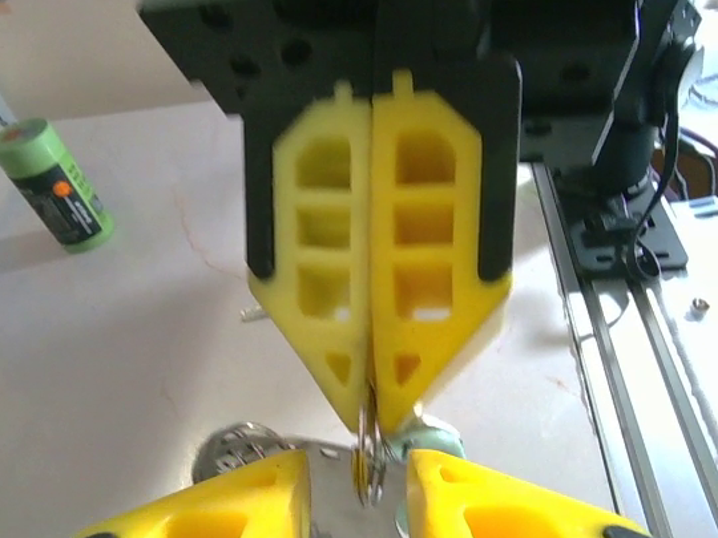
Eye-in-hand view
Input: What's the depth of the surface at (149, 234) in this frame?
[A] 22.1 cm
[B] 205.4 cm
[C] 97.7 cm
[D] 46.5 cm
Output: D
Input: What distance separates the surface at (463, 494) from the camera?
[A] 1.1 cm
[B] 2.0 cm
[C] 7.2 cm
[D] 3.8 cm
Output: C
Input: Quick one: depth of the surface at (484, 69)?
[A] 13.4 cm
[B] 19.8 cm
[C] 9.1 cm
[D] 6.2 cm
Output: C
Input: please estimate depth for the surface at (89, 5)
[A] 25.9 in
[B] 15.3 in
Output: A
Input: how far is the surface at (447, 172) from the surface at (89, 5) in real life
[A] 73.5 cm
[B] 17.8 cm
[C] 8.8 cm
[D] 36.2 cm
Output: A
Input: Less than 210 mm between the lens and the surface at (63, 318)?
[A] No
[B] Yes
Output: A
